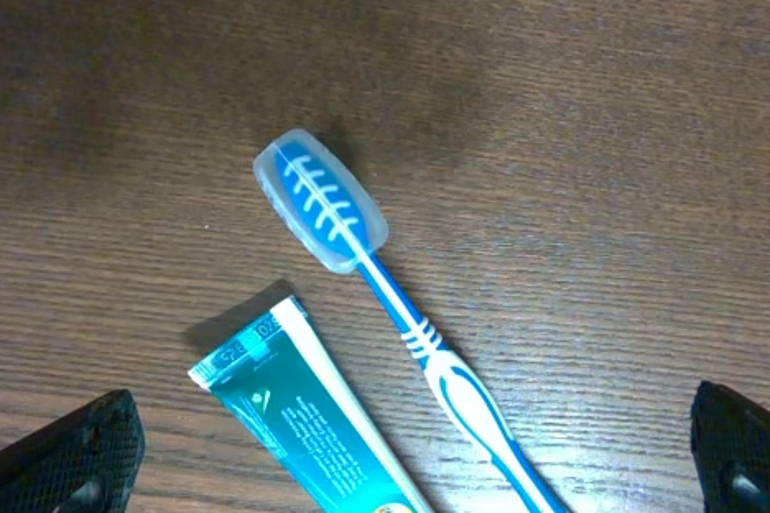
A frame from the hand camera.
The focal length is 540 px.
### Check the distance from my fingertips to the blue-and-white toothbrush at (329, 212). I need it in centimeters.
Roughly 5 centimeters.

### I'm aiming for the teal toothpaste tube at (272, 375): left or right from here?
I'd say left.

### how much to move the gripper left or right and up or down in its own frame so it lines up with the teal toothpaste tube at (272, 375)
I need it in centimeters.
Move 3 centimeters left and 3 centimeters down.

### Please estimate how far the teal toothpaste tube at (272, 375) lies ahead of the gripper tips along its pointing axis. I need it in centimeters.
About 4 centimeters.

